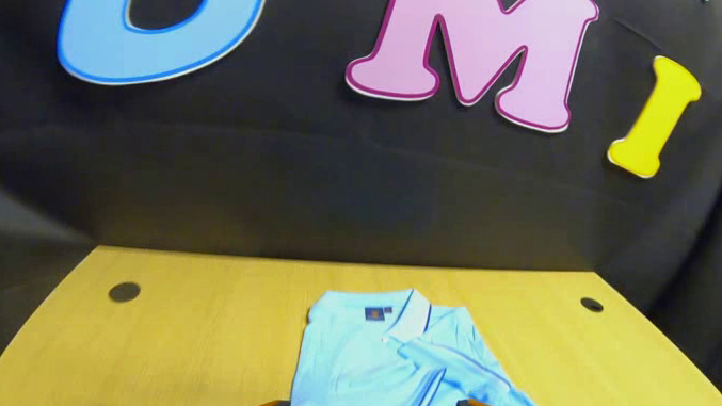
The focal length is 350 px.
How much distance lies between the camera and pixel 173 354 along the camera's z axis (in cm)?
32.3

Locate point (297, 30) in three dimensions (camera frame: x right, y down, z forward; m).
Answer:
(-0.076, -0.231, 0.350)

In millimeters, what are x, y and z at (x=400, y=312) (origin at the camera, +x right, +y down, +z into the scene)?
(54, 172, 456)

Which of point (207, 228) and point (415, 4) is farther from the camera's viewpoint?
point (207, 228)

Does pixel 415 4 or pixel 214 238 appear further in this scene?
pixel 214 238

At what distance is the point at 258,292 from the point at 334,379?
0.206 meters

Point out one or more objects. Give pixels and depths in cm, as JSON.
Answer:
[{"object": "desk", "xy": [177, 343], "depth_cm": 34.1}]

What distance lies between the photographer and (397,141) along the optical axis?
446 mm

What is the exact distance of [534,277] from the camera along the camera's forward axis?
1.995 feet

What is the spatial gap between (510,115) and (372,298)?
1.178ft

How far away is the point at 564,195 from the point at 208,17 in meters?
0.617

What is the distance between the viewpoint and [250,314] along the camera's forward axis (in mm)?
421

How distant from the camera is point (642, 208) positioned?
56.6 cm

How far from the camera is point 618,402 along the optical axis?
0.283 meters

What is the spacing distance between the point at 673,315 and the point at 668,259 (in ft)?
0.621

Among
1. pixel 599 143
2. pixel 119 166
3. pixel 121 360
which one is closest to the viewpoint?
pixel 121 360

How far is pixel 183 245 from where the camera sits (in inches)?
20.65

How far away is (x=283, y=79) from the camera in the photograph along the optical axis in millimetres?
378
